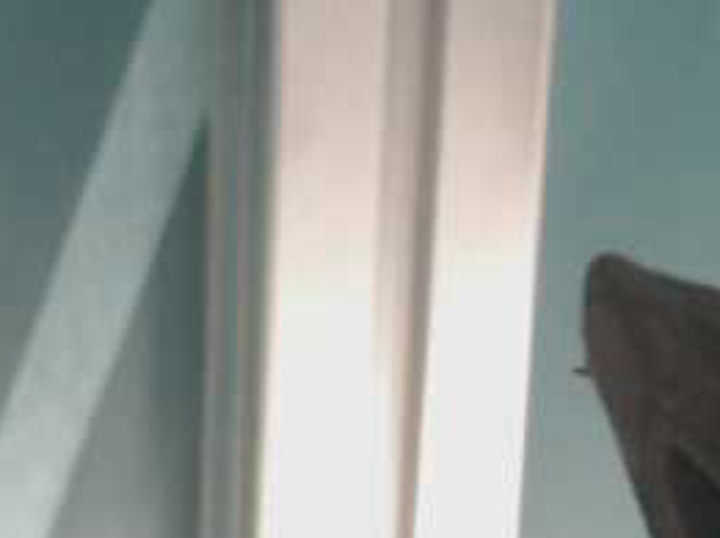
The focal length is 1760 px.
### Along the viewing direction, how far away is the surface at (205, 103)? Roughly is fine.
approximately 22 centimeters

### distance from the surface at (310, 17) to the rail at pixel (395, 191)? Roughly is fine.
approximately 2 centimeters

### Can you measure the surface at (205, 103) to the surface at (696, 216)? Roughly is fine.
approximately 7 centimeters

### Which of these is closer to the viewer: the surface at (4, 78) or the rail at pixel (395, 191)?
the rail at pixel (395, 191)

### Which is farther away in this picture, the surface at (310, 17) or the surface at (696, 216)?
the surface at (696, 216)

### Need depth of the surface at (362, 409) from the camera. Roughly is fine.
approximately 19 centimeters

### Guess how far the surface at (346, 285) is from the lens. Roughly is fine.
approximately 18 centimeters

